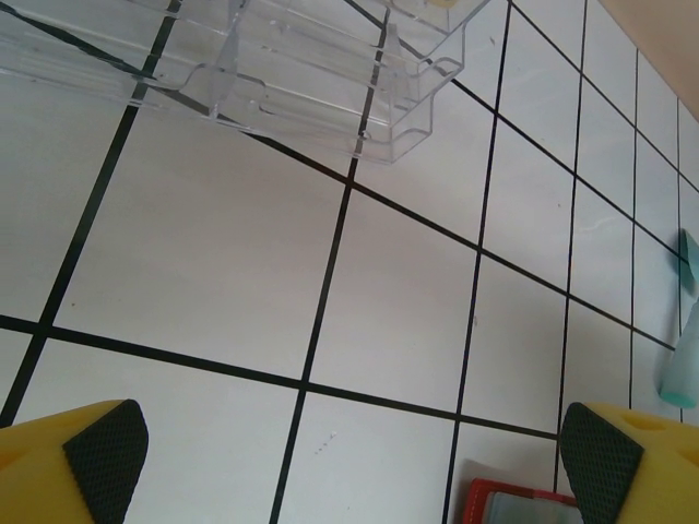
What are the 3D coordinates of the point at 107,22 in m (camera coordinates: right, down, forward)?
(-0.089, -0.090, 0.159)

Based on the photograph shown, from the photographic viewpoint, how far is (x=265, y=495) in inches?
6.84

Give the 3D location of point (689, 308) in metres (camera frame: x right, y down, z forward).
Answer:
(0.352, 0.045, 0.439)

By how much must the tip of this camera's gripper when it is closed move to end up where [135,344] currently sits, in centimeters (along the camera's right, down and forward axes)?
(-7.7, -0.5, 6.1)

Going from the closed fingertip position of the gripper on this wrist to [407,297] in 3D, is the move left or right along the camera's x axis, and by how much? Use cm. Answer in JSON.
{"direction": "right", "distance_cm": 3.1}

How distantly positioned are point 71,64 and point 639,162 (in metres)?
0.46

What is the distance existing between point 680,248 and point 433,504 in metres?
0.40

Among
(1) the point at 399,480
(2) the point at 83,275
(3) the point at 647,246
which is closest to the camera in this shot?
(2) the point at 83,275

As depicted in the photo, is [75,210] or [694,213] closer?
[75,210]

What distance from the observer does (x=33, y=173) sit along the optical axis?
14.3 cm

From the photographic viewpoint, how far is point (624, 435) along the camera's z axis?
74mm

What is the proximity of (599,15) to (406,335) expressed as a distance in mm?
385

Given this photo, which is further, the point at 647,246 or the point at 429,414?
the point at 647,246

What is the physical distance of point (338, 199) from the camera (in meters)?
0.21

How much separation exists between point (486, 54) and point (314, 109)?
159mm

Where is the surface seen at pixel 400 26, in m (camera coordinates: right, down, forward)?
(0.031, -0.139, 0.250)

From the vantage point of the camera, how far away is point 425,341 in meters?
0.23

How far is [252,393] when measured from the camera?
17.6cm

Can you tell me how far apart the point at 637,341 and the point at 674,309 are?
89mm

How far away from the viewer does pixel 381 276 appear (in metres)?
0.22

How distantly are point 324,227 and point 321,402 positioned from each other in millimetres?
80

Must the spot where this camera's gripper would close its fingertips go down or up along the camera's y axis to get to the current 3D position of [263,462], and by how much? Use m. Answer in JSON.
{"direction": "down", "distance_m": 0.046}

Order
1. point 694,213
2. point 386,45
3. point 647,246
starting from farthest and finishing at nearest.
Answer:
point 694,213 > point 647,246 > point 386,45

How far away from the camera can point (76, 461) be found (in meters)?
0.07

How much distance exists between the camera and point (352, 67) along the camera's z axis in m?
0.23

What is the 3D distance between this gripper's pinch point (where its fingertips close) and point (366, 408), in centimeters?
11.7

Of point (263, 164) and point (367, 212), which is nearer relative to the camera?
point (263, 164)
